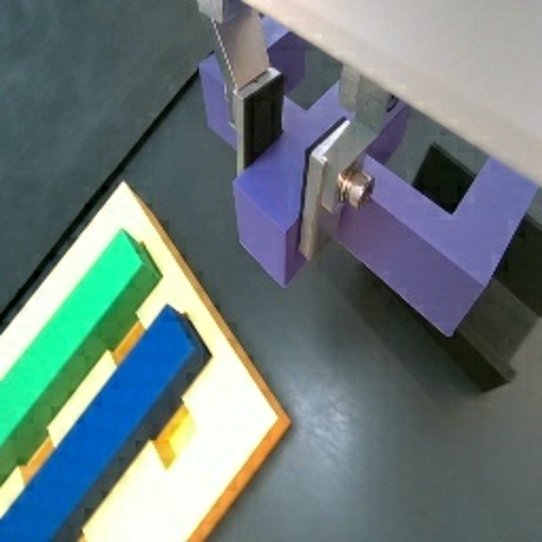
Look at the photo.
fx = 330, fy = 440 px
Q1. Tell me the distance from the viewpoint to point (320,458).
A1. Roughly 264 mm.

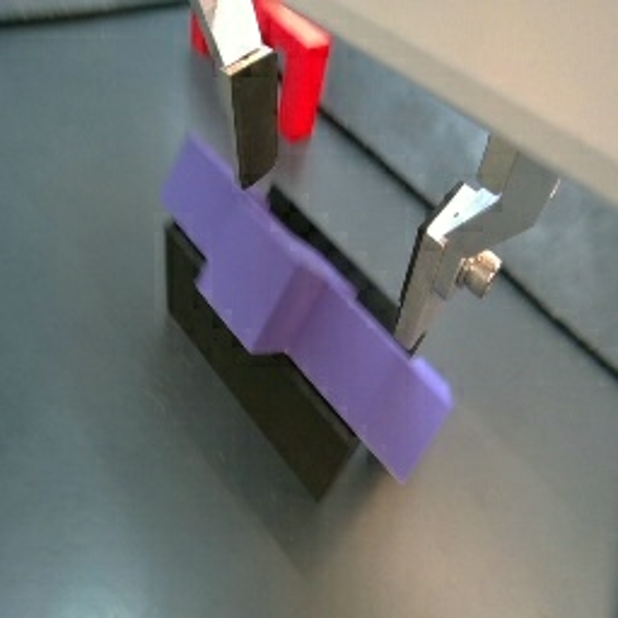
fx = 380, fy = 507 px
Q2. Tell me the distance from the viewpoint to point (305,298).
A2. Roughly 150 mm.

